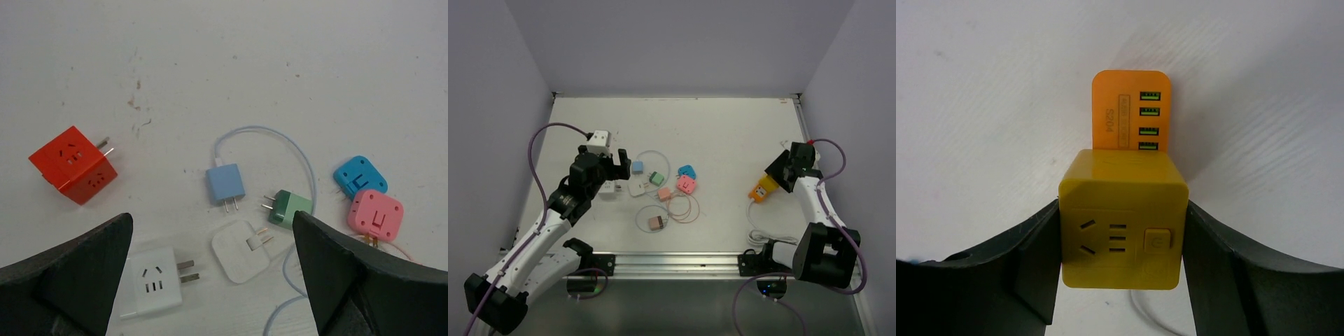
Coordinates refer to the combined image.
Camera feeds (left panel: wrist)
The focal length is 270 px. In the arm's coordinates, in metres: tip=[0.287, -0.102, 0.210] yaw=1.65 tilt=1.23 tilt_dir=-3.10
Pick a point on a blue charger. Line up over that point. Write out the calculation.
Blue charger: pixel (224, 185)
Going straight down, the gripper lands at: (204, 252)
Offset right in the image ≈ 0.022 m
Offset up in the image ≈ 0.078 m
Image right, in the arm's axes = (cos(yaw), sin(yaw)) = (cos(1.65), sin(1.65)) = (-0.079, 0.997)
Image up, in the arm's axes = (-sin(yaw), cos(yaw)) = (-0.997, -0.079)
Move = offset right × image right + offset up × image up = 0.022 × (-0.079, 0.997) + 0.078 × (-0.997, -0.079) = (-0.080, 0.016) m
New position = tip + move = (0.287, -0.102) + (-0.080, 0.016) = (0.207, -0.086) m
Length of the move = √((-0.080)² + 0.016²) = 0.082 m
Already lined up (within 0.02 m)? 0.082 ≥ 0.02, so no
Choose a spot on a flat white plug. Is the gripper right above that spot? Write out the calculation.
Flat white plug: pixel (241, 251)
Going straight down, the gripper lands at: (204, 252)
Offset right in the image ≈ 0.044 m
Offset up in the image ≈ 0.001 m
Image right, in the arm's axes = (cos(yaw), sin(yaw)) = (cos(1.65), sin(1.65)) = (-0.079, 0.997)
Image up, in the arm's axes = (-sin(yaw), cos(yaw)) = (-0.997, -0.079)
Move = offset right × image right + offset up × image up = 0.044 × (-0.079, 0.997) + 0.001 × (-0.997, -0.079) = (-0.004, 0.044) m
New position = tip + move = (0.287, -0.102) + (-0.004, 0.044) = (0.283, -0.058) m
Length of the move = √((-0.004)² + 0.044²) = 0.044 m
Lined up (within 0.02 m)? 0.044 ≥ 0.02, so no
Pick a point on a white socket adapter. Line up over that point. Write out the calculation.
White socket adapter: pixel (150, 280)
Going straight down, the gripper lands at: (204, 252)
Offset right in the image ≈ -0.051 m
Offset up in the image ≈ -0.033 m
Image right, in the arm's axes = (cos(yaw), sin(yaw)) = (cos(1.65), sin(1.65)) = (-0.079, 0.997)
Image up, in the arm's axes = (-sin(yaw), cos(yaw)) = (-0.997, -0.079)
Move = offset right × image right + offset up × image up = -0.051 × (-0.079, 0.997) + (-0.033) × (-0.997, -0.079) = (0.037, -0.048) m
New position = tip + move = (0.287, -0.102) + (0.037, -0.048) = (0.324, -0.150) m
Length of the move = √(0.037² + (-0.048)²) = 0.061 m
Already lined up (within 0.02 m)? 0.061 ≥ 0.02, so no
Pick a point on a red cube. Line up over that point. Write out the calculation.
Red cube: pixel (73, 174)
Going straight down, the gripper lands at: (204, 252)
Offset right in the image ≈ -0.142 m
Offset up in the image ≈ 0.072 m
Image right, in the arm's axes = (cos(yaw), sin(yaw)) = (cos(1.65), sin(1.65)) = (-0.079, 0.997)
Image up, in the arm's axes = (-sin(yaw), cos(yaw)) = (-0.997, -0.079)
Move = offset right × image right + offset up × image up = -0.142 × (-0.079, 0.997) + 0.072 × (-0.997, -0.079) = (-0.061, -0.147) m
New position = tip + move = (0.287, -0.102) + (-0.061, -0.147) = (0.226, -0.249) m
Length of the move = √((-0.061)² + (-0.147)²) = 0.159 m
Already lined up (within 0.02 m)? 0.159 ≥ 0.02, so no
